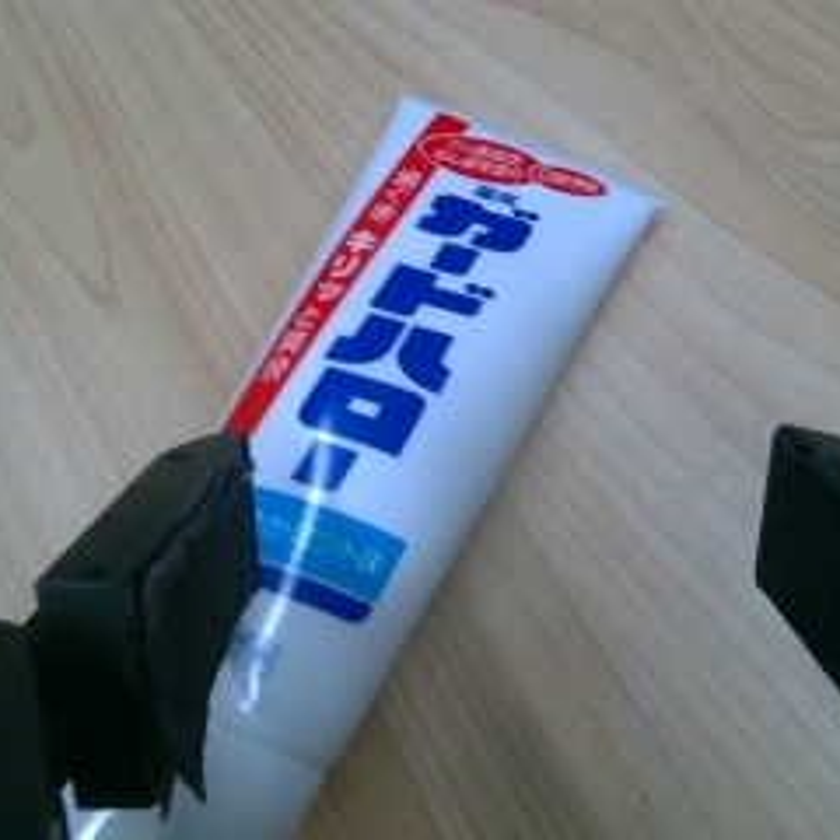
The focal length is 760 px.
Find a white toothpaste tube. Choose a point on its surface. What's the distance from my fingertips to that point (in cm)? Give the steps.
Where the fingertips would meet: pixel (503, 464), depth: about 11.2 cm
White toothpaste tube: pixel (484, 236), depth: about 14.4 cm
Forward = object depth - fingertip depth = 14.4 - 11.2 = 3.2 cm
Right of the fingertips: about -0.1 cm
Down from the fingertips: about -4.1 cm
Total distance = sqrt(forward^2 + right^2 + down^2) = sqrt(3.2^2 + (-0.1)^2 + (-4.1)^2) = 5.2 cm
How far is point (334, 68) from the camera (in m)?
0.18
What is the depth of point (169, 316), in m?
0.16
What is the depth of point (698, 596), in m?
0.14
